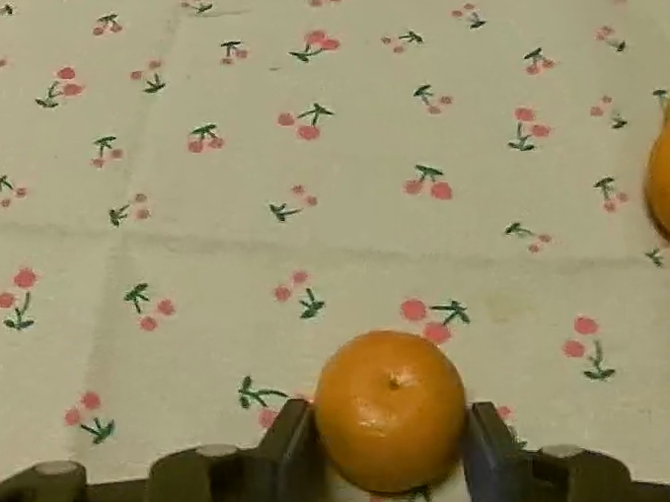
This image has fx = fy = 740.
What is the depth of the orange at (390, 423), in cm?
16.3
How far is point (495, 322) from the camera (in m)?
0.193
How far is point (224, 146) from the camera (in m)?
0.216
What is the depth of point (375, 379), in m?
0.155
